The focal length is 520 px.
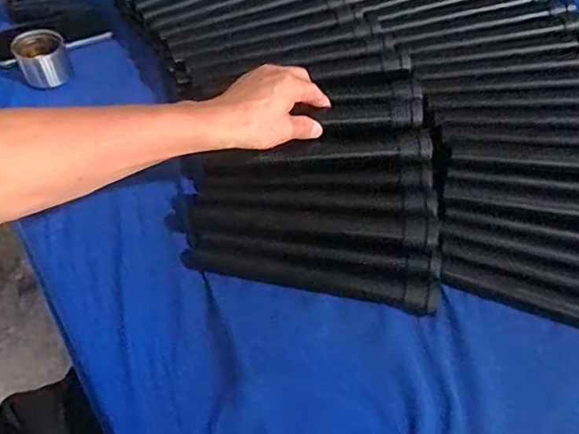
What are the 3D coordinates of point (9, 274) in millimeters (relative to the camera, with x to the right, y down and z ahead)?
(-693, 145, 1303)

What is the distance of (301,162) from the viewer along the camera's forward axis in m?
0.581

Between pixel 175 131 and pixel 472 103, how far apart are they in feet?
1.170

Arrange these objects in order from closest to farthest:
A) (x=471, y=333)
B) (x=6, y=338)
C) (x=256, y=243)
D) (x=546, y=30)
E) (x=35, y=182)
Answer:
(x=35, y=182) → (x=471, y=333) → (x=256, y=243) → (x=546, y=30) → (x=6, y=338)

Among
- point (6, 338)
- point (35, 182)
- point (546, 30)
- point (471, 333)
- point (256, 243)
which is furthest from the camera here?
point (6, 338)

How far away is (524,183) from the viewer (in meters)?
0.567

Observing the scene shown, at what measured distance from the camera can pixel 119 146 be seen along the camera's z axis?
0.446 metres

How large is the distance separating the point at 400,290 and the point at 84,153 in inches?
12.33

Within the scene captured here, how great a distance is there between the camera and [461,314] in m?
0.499

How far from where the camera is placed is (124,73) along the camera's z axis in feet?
2.510

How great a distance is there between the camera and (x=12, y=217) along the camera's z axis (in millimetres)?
411

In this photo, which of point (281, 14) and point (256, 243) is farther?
point (281, 14)

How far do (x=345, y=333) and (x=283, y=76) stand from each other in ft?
0.839

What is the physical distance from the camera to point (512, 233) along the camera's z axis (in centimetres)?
55.4

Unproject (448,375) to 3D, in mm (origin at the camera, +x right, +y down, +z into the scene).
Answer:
(147, 146, 469)

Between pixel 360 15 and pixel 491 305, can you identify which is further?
pixel 360 15

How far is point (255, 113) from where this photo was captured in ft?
1.661

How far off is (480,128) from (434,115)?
0.054m

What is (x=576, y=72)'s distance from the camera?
2.073 ft

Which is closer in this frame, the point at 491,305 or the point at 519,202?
the point at 491,305

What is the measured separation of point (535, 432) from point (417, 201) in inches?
9.39

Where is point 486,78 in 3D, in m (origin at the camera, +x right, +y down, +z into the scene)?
(0.240, -0.167, 0.641)

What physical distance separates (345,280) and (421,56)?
328 millimetres
